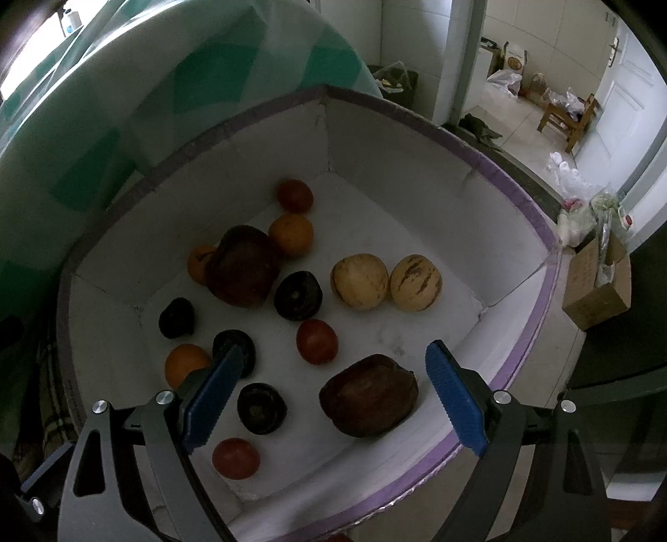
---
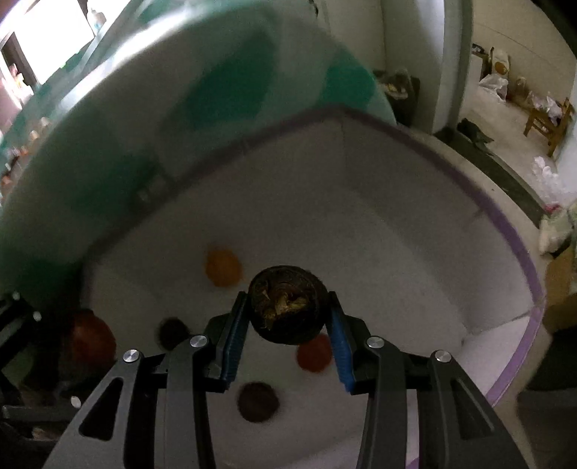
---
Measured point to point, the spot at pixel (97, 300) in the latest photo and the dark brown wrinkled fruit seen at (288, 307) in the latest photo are 19.6 centimeters apart.
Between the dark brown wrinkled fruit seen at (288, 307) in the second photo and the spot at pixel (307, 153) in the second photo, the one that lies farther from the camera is the spot at pixel (307, 153) in the second photo.
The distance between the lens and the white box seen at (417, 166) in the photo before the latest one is 19.8 centimeters.
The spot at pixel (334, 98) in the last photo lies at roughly 18.1 centimeters from the camera.
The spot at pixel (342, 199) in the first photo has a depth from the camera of 27.3 centimeters.
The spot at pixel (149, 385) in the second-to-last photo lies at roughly 17.8 centimeters from the camera.
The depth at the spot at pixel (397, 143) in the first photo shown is 19.6 centimeters.
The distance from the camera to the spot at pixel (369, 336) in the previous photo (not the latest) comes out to 21.1 centimeters.
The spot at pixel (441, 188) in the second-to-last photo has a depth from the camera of 19.3 centimeters.
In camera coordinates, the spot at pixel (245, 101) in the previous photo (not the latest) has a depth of 16.6 centimeters.
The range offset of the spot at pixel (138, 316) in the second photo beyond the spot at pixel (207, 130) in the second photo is 5.0 centimeters.
